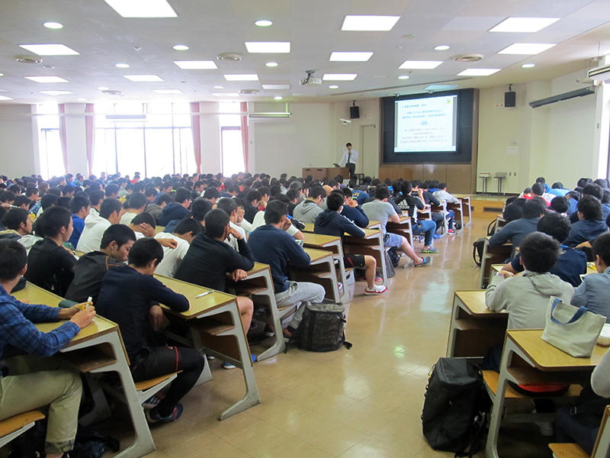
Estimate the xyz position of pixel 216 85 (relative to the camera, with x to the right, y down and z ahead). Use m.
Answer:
(-2.29, -3.71, 11.55)

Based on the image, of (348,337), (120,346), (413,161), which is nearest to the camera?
(120,346)

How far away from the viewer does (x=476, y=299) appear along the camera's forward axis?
264cm

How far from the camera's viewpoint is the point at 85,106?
15664 millimetres

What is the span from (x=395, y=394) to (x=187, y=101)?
13.8 meters

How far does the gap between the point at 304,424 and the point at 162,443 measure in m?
0.80

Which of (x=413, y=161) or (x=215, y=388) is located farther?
(x=413, y=161)

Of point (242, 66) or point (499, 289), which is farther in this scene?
point (242, 66)

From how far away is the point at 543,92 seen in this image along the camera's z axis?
11.8 meters

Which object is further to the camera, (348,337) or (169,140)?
(169,140)

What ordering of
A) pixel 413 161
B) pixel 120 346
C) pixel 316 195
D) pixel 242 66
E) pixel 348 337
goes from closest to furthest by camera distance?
pixel 120 346, pixel 348 337, pixel 316 195, pixel 242 66, pixel 413 161

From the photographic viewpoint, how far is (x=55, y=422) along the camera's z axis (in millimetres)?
2049

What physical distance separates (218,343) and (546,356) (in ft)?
6.47

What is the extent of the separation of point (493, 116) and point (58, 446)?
13.7 metres

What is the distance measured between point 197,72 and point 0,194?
4751 millimetres

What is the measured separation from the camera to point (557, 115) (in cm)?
1145

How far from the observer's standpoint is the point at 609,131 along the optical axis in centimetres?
923

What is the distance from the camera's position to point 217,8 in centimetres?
555

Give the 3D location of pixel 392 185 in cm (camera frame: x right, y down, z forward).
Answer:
(186, -94, 956)

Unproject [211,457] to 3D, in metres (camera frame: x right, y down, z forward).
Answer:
(-0.49, 1.19, 2.33)

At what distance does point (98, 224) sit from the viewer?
154 inches

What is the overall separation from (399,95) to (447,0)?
9115 mm

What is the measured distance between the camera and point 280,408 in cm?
280
